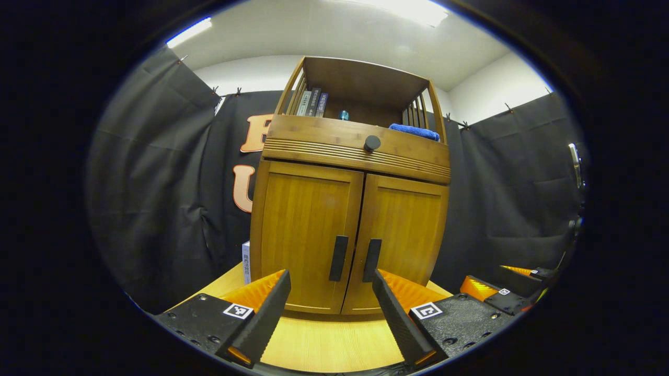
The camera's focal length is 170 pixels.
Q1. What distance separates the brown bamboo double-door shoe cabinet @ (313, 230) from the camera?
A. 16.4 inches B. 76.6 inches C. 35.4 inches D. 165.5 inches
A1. A.

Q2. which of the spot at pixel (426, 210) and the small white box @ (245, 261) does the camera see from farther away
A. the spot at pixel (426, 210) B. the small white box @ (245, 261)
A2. B.

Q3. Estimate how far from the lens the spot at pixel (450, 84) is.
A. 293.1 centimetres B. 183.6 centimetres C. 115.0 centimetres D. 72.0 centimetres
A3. C.

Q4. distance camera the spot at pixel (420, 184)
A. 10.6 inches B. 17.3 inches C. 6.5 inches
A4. B.

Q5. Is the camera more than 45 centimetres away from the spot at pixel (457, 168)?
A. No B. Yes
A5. B.

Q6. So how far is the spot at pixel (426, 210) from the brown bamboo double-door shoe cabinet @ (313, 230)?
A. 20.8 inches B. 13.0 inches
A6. B.

